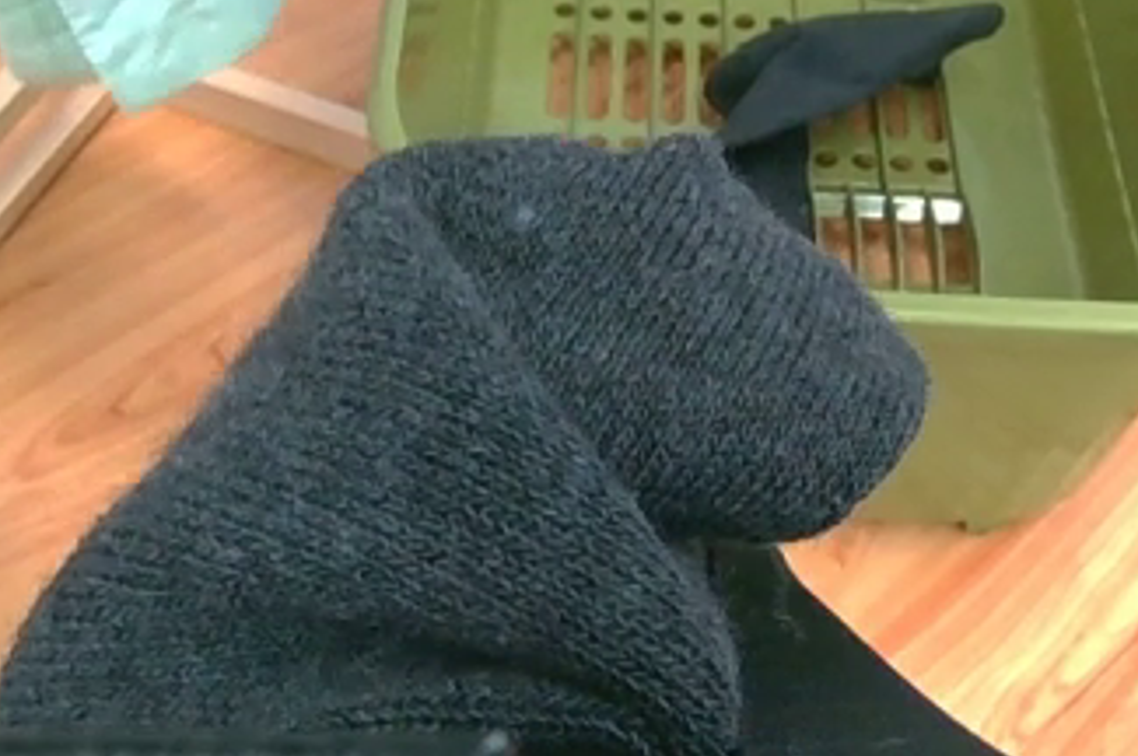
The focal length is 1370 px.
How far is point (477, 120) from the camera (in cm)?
53.4
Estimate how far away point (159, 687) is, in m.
0.076
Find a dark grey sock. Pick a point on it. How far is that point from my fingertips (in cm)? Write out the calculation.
Where the fingertips would meet: at (685, 513), depth ≈ 14.9 cm
Dark grey sock: at (551, 365), depth ≈ 8.6 cm
Ahead = object depth − fingertip depth = 8.6 − 14.9 = -6.3 cm
Right of the fingertips ≈ -0.8 cm
Down from the fingertips ≈ -1.8 cm
Distance = √(ahead² + right² + down²) = √((-6.3)² + (-0.8)² + (-1.8)²) = 6.6 cm
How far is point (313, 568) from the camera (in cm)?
7.7
